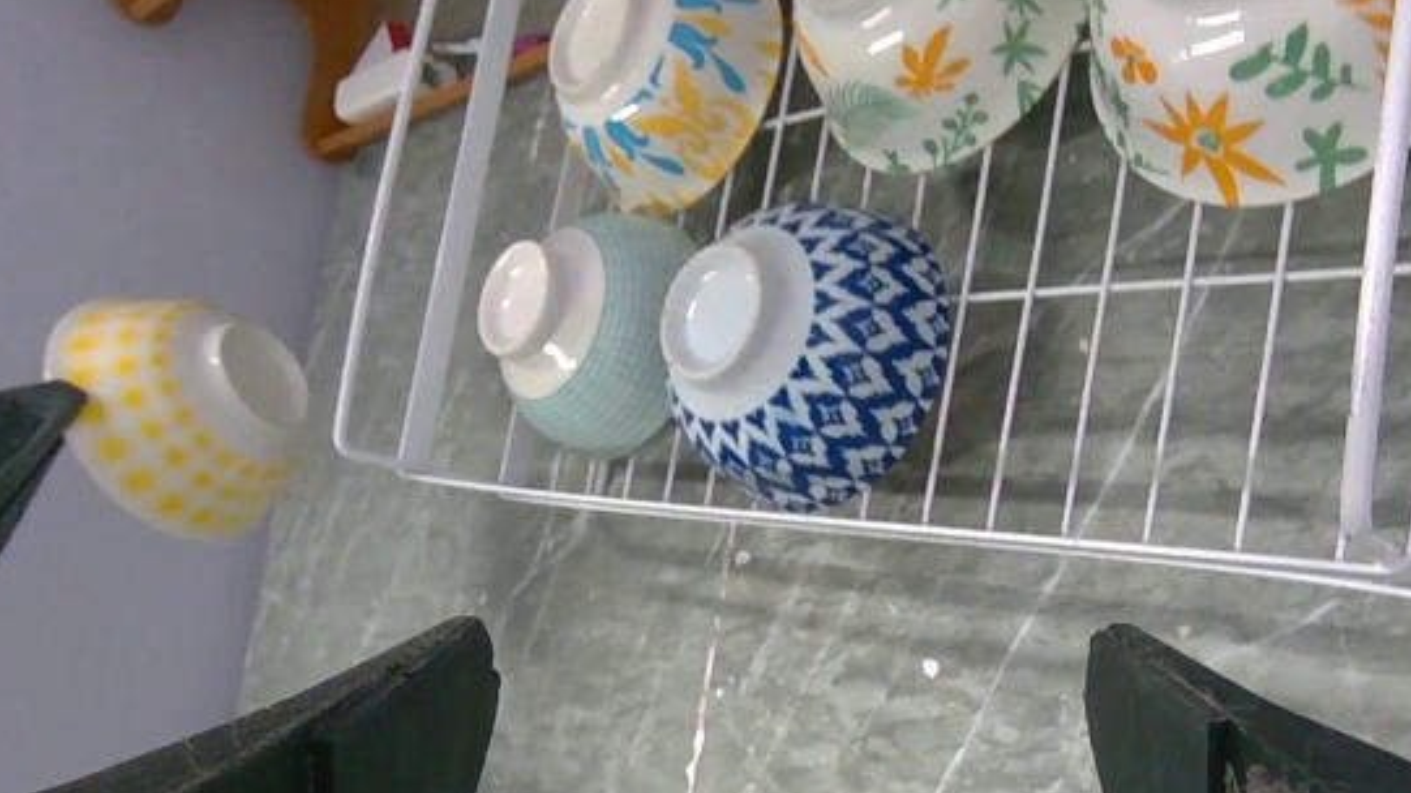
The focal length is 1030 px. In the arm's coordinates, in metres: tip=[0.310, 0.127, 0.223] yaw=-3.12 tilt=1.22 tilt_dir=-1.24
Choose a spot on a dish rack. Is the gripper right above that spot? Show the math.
Dish rack: at (1117, 520)
Spot straight below the gripper: (1273, 694)
Gap right in the picture ≈ -0.047 m
Gap up in the picture ≈ 0.060 m
Picture right, in the arm's axes = (cos(yaw), sin(yaw)) = (cos(-3.12), sin(-3.12)) = (-1.000, -0.022)
Picture up, in the arm's axes = (-sin(yaw), cos(yaw)) = (0.022, -1.000)
Move = gap right * picture right + gap up * picture up = -0.047 * (-1.000, -0.022) + 0.060 * (0.022, -1.000) = (0.048, -0.059) m
Target = tip + move = (0.310, 0.127) + (0.048, -0.059) = (0.358, 0.068) m
Distance to move = sqrt(0.048^2 + (-0.059)^2) = 0.076 m
Lined up (within 0.02 m)? 0.076 >= 0.02, so no
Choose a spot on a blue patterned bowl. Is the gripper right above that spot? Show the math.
Blue patterned bowl: at (804, 324)
Spot straight below the gripper: (1273, 694)
Gap right in the picture ≈ -0.108 m
Gap up in the picture ≈ 0.117 m
Picture right, in the arm's axes = (cos(yaw), sin(yaw)) = (cos(-3.12), sin(-3.12)) = (-1.000, -0.022)
Picture up, in the arm's axes = (-sin(yaw), cos(yaw)) = (0.022, -1.000)
Move = gap right * picture right + gap up * picture up = -0.108 * (-1.000, -0.022) + 0.117 * (0.022, -1.000) = (0.111, -0.115) m
Target = tip + move = (0.310, 0.127) + (0.111, -0.115) = (0.421, 0.012) m
Distance to move = sqrt(0.111^2 + (-0.115)^2) = 0.160 m
Lined up (within 0.02 m)? 0.160 >= 0.02, so no
